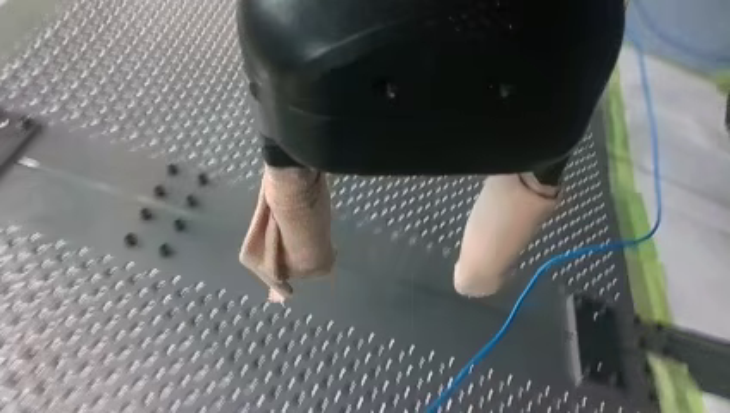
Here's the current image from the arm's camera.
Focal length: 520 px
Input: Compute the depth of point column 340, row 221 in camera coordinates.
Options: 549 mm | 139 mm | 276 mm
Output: 549 mm
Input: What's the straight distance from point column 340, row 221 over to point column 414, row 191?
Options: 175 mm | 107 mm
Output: 107 mm
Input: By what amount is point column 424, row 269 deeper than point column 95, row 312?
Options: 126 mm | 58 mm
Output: 126 mm
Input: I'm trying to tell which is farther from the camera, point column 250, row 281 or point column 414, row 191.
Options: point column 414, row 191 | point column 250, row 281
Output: point column 414, row 191
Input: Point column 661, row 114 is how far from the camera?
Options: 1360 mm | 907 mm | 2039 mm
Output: 907 mm
